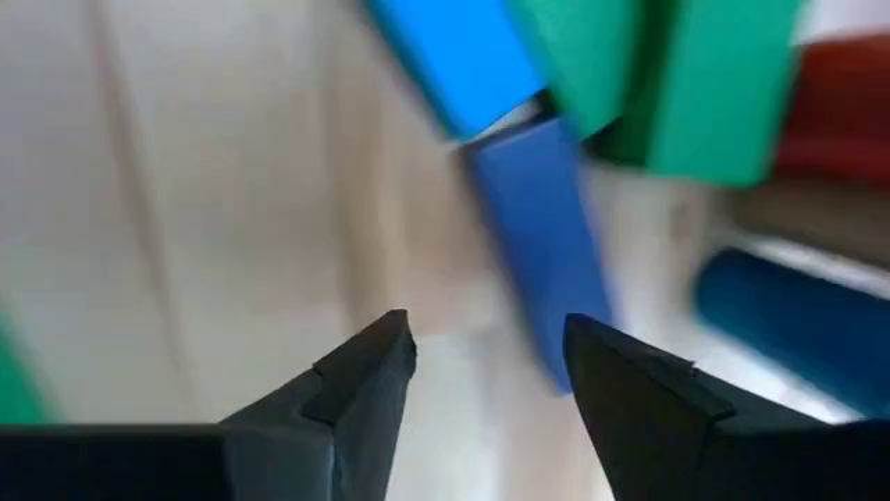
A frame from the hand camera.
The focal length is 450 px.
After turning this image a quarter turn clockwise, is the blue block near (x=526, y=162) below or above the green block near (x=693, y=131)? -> Above
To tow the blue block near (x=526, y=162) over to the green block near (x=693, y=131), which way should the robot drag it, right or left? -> Right
